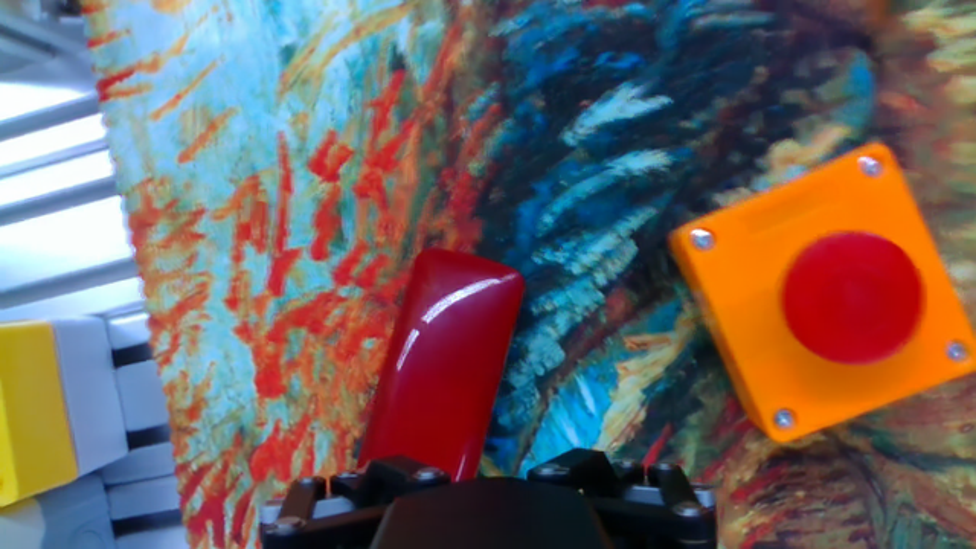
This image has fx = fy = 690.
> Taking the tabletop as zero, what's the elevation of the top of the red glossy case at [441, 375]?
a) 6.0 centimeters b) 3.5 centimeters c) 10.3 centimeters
b
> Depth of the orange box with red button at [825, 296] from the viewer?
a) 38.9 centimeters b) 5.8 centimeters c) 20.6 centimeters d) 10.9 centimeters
c
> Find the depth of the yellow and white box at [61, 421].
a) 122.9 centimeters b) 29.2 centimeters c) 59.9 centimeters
b
